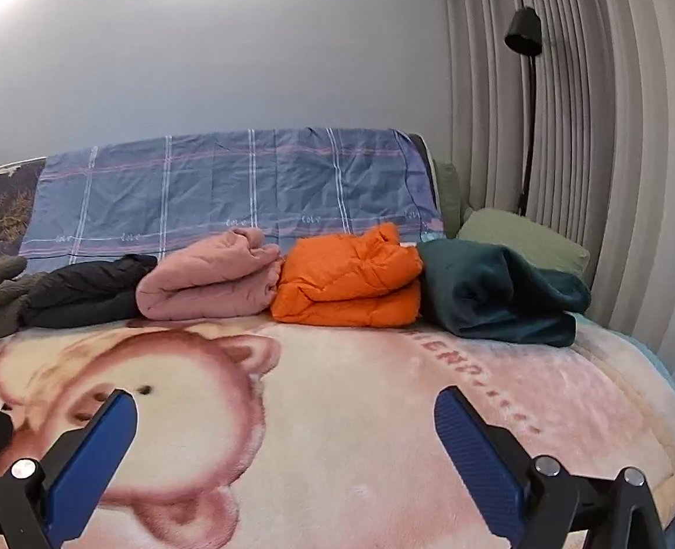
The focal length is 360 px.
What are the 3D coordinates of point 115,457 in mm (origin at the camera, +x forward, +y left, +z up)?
(80, 63, -54)

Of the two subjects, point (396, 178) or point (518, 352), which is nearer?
point (518, 352)

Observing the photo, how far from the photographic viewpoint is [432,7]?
1.41 meters

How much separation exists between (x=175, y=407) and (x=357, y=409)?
0.636 feet

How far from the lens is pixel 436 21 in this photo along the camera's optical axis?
56.73 inches

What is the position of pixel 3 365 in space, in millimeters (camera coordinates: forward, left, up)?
(343, 483, -131)

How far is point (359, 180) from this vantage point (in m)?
1.29

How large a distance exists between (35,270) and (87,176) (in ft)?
1.34

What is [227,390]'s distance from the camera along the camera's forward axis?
37.2 centimetres

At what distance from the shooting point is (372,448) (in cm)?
29.7

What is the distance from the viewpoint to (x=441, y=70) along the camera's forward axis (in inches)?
59.90

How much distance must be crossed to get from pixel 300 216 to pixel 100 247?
2.269 feet

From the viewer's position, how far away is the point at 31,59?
98.2 cm

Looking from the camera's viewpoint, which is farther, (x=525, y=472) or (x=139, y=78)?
(x=139, y=78)

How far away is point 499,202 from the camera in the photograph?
54.36 inches

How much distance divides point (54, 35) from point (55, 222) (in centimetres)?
97.9

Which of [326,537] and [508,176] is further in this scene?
[508,176]
